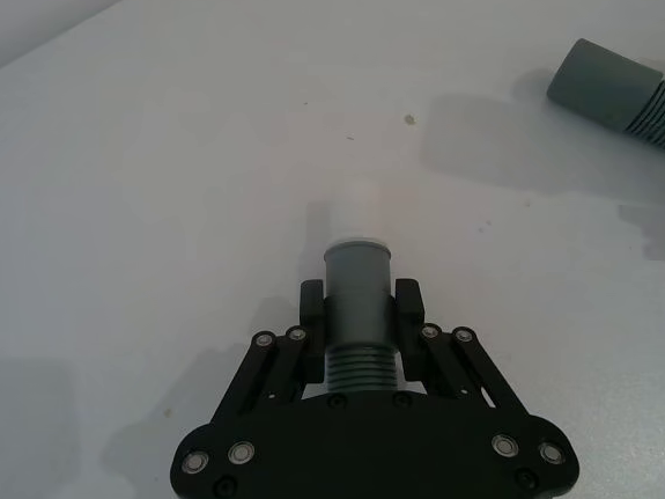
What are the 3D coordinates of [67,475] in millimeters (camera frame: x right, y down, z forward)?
(-90, 77, 156)

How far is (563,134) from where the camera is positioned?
221 millimetres

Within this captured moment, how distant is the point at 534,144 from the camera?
8.61 inches

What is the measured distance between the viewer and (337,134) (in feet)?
0.724

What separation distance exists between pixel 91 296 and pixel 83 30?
0.162m

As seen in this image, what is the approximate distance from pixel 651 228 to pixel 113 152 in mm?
251

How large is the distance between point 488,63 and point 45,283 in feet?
0.782

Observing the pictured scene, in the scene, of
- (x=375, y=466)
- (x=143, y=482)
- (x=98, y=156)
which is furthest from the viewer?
(x=98, y=156)

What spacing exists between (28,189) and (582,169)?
25.7cm

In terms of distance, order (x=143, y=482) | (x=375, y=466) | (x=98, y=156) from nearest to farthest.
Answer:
(x=375, y=466)
(x=143, y=482)
(x=98, y=156)

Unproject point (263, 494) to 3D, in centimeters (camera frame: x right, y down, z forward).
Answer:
(-1.3, 4.6, 8.6)

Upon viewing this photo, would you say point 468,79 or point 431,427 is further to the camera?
point 468,79

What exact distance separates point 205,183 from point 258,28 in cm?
10.5

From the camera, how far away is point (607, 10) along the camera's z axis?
263 millimetres

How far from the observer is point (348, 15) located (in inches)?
10.16

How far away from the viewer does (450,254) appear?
19.3cm

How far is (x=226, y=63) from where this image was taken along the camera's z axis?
24.1cm

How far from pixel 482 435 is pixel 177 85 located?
0.713 ft

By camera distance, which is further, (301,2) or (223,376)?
(301,2)

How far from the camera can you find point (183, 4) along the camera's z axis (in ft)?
0.860

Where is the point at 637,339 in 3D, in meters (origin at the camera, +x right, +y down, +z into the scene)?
(0.122, 0.036, 0.178)

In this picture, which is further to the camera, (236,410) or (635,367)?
(635,367)

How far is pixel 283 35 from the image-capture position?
25.1 centimetres
